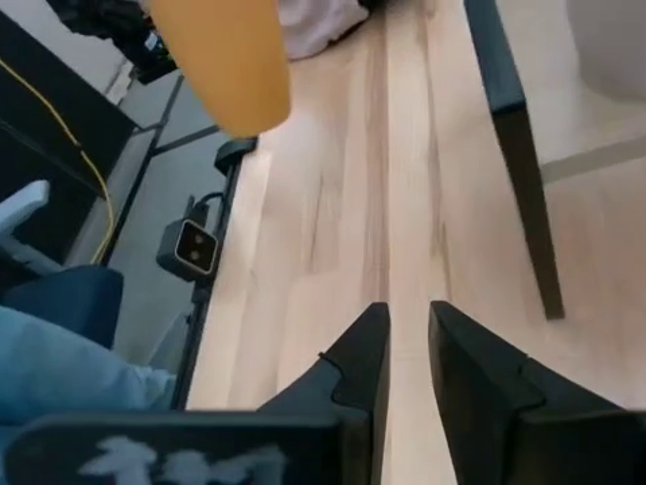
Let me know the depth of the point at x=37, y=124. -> It's roughly 231.3 cm from the lens.
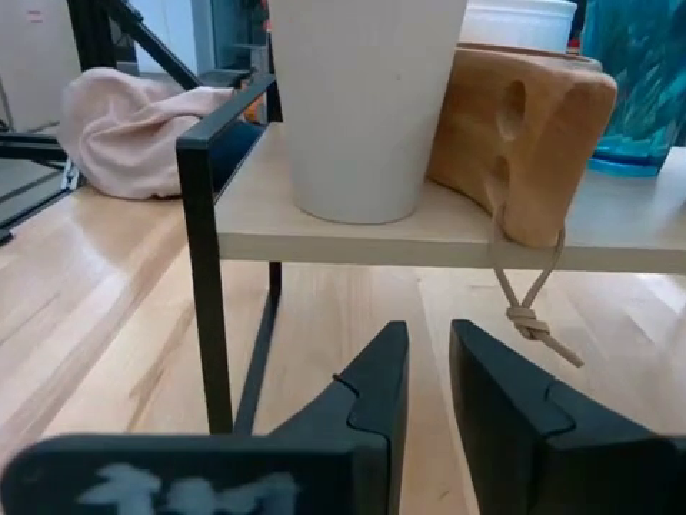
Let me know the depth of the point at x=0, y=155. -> It's roughly 72.0 cm from the lens.
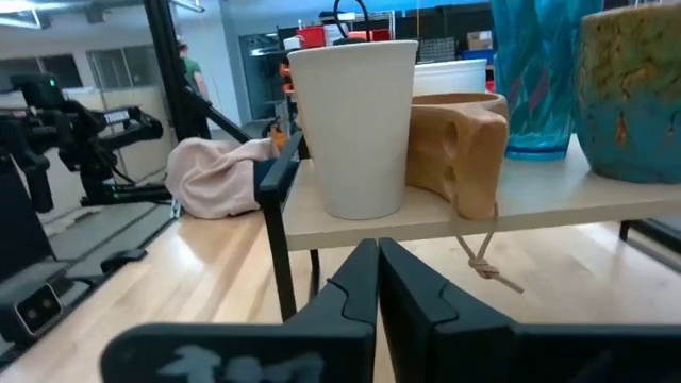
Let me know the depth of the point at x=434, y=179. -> It's roughly 24.7 cm from the lens.
